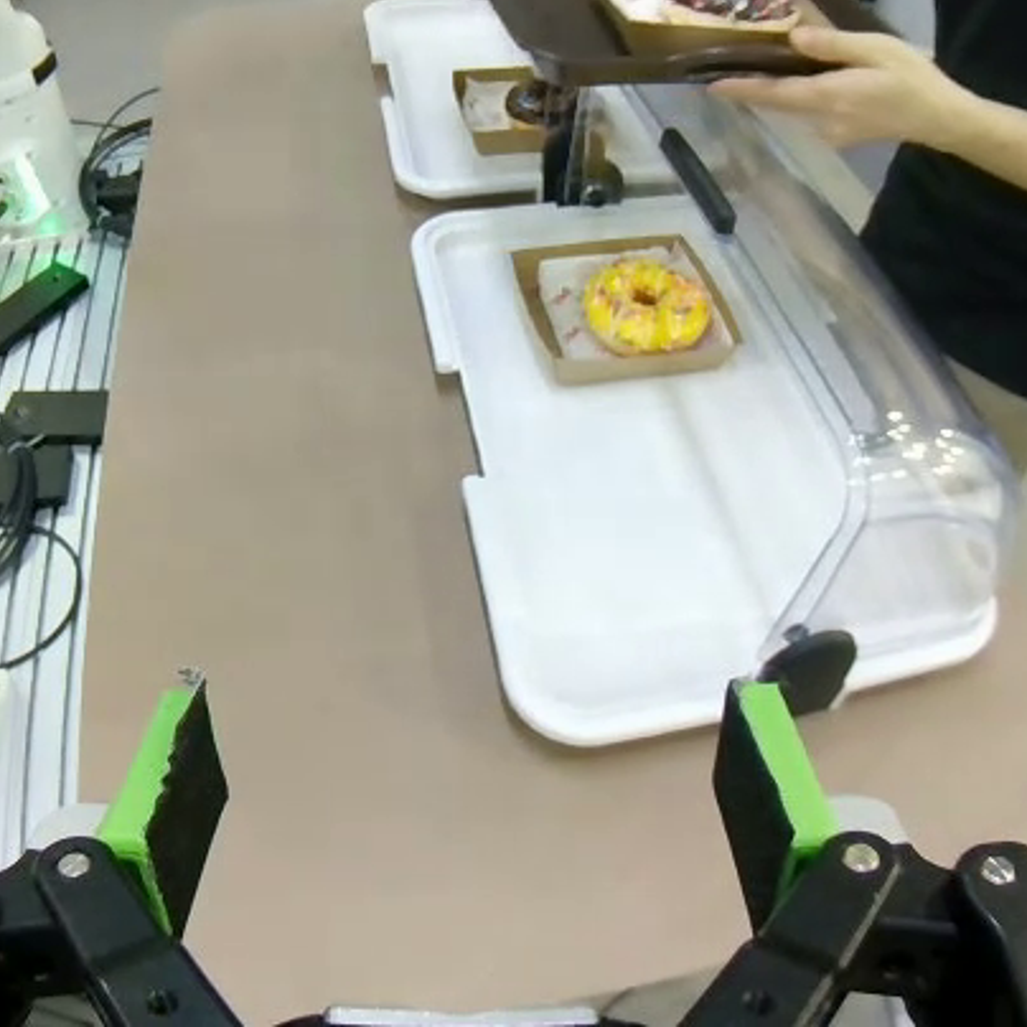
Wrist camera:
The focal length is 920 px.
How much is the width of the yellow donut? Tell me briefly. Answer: I'd estimate 0.092m.
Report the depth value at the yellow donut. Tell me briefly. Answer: Somewhere near 0.649m.
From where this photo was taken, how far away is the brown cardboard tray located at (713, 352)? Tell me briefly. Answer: Around 0.629m.
